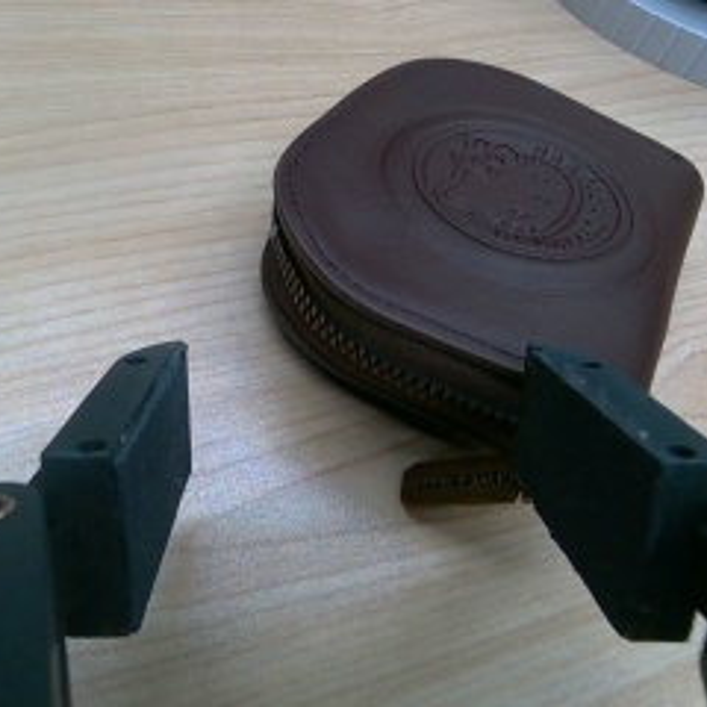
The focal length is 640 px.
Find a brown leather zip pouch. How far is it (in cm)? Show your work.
Pixel: (484, 213)
Endpoints: (274, 187), (667, 311)
Size in the image = sqrt((667 - 274)**2 + (311 - 187)**2) = 412 px
Real size ~ 8.4 cm
Depth = focal length * real size / size in the image = 640 * 8.4 / 412 = 13.0 cm
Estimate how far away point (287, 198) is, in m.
0.13
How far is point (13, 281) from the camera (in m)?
0.15
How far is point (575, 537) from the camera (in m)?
0.08
